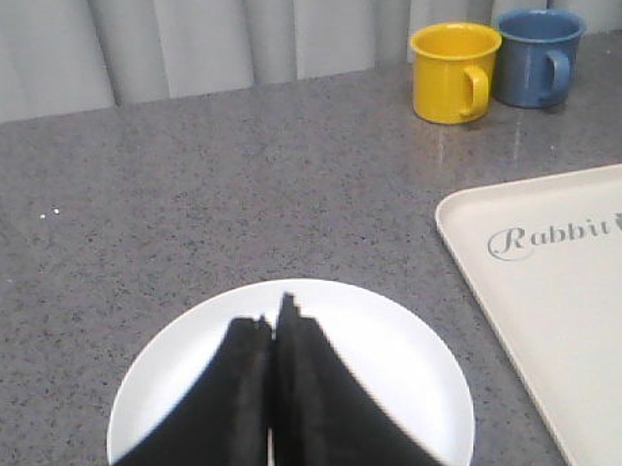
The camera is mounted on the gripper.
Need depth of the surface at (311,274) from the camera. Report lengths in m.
Approximately 0.456 metres.

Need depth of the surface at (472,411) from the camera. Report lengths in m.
Approximately 0.339 metres.

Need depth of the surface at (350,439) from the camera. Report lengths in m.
Approximately 0.079 metres.

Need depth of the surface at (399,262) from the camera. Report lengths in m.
Approximately 0.459 metres.

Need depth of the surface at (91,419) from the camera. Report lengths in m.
Approximately 0.373 metres.

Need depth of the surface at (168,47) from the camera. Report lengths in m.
Approximately 0.657 metres.

